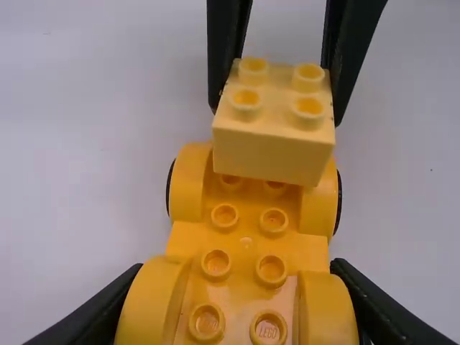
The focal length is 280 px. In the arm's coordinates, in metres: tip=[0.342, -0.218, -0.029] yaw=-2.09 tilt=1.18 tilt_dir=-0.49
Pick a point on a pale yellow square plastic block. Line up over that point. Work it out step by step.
Pale yellow square plastic block: pixel (274, 129)
Going straight down, the gripper lands at: (237, 277)
Error right in the image ≈ 0.013 m
Error up in the image ≈ 0.021 m
Image right, in the arm's axes = (cos(yaw), sin(yaw)) = (cos(-2.09), sin(-2.09)) = (-0.496, -0.868)
Image up, in the arm's axes = (-sin(yaw), cos(yaw)) = (0.868, -0.496)
Move = error right · image right + error up · image up = 0.013 · (-0.496, -0.868) + 0.021 · (0.868, -0.496) = (0.012, -0.022) m
Target = tip + move = (0.342, -0.218) + (0.012, -0.022) = (0.354, -0.240) m
Length of the move = √(0.012² + (-0.022)²) = 0.025 m
Lined up to begin with (within 0.02 m)? 0.025 ≥ 0.02, so no
